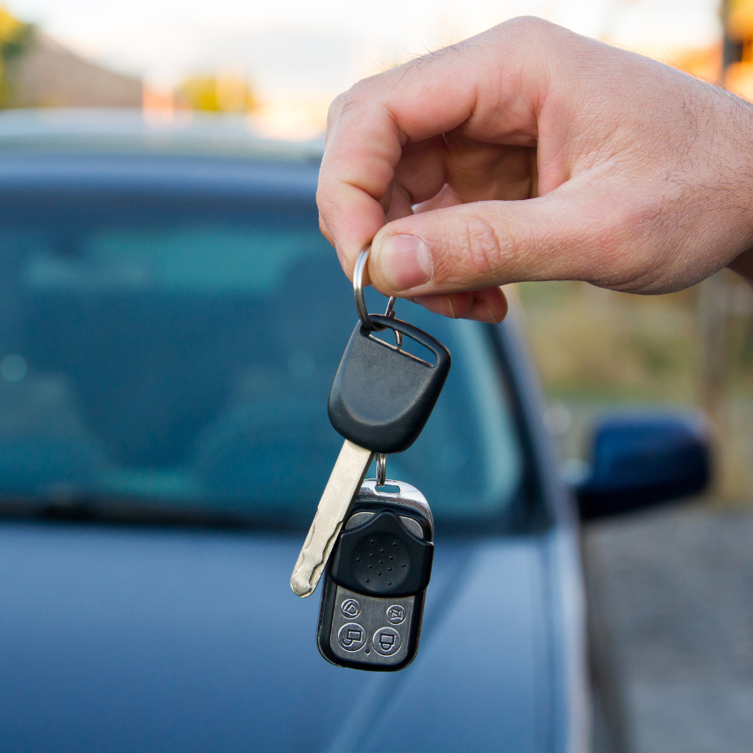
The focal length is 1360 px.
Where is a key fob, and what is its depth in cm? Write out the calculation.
Position in the image: (378, 581)
Endpoints: (358, 668), (398, 482)
Apparent size = √((398 - 358)² + (668 - 482)²) = 190 px
Actual size ≈ 5.4 cm
Distance = focal length × actual size / apparent size = 1360 × 5.4 / 190 = 38.7 cm
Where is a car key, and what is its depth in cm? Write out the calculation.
Position in the image: (368, 420)
Endpoints: (305, 596), (406, 322)
Apparent size = √((406 - 305)² + (596 - 322)²) = 292 px
Actual size ≈ 8.0 cm
Distance = focal length × actual size / apparent size = 1360 × 8.0 / 292 = 37.3 cm
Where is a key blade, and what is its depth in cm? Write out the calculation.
Position in the image: (330, 516)
Endpoints: (297, 595), (359, 448)
Apparent size = √((359 - 297)² + (595 - 448)²) = 160 px
Actual size ≈ 4.4 cm
Distance = focal length × actual size / apparent size = 1360 × 4.4 / 160 = 37.4 cm
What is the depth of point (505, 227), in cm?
37.2
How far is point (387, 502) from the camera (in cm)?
38.3
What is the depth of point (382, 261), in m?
0.368
